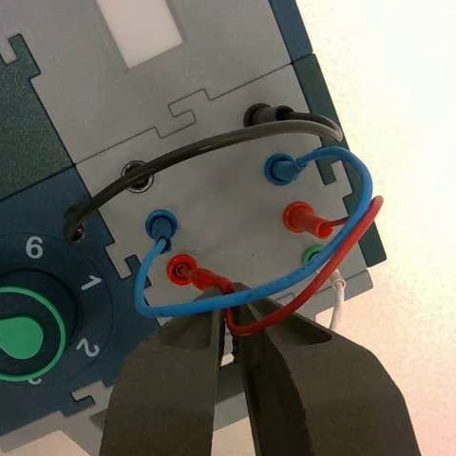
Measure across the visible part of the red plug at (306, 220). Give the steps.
Real span ≈ 2.2 cm
Edge pixels: (284, 211), (331, 230)
Span in the image = √((331 − 284)² + (230 − 211)²) = 51 px
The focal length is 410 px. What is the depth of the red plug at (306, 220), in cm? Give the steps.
Distance from the camera = focal length × real span / span in the image = 410 × 2.2 / 51 = 17.7 cm
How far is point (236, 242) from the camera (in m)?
0.182
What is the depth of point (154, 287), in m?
0.184
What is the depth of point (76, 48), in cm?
15.9
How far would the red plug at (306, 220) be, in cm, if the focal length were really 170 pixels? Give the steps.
Distance from the camera = focal length × real span / span in the image = 170 × 2.2 / 51 = 7.3 cm
